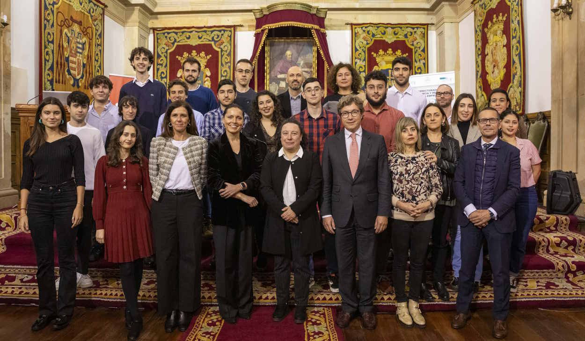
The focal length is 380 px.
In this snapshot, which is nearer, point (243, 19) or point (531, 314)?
point (531, 314)

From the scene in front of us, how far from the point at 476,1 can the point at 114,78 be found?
21.4ft

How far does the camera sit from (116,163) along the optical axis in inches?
95.8

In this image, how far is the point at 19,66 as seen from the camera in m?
5.16

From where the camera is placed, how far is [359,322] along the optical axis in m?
2.66

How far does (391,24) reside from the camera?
8148 millimetres

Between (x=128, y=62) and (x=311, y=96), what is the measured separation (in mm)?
6490

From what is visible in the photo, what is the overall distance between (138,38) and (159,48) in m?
0.50

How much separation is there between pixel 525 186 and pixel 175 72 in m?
7.29

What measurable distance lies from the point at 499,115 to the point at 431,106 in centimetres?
51

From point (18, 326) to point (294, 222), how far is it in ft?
6.72

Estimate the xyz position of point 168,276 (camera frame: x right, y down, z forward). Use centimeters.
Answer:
(-83, 71, 255)

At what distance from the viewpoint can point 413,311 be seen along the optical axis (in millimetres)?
2646

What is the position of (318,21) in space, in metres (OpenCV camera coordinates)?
(0.51, -2.97, 7.62)

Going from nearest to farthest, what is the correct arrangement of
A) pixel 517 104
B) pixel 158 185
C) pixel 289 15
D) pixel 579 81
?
pixel 158 185 < pixel 579 81 < pixel 517 104 < pixel 289 15

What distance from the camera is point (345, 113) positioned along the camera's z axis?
256 centimetres

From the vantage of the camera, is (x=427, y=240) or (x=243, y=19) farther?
(x=243, y=19)

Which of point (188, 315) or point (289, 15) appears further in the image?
point (289, 15)

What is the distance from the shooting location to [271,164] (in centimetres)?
264

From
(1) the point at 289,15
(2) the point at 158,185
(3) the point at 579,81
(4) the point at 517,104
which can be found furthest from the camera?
(1) the point at 289,15

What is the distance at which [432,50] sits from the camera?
827cm

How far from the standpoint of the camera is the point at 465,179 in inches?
102

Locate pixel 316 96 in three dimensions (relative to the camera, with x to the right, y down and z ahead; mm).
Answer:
(188, -579, 2973)
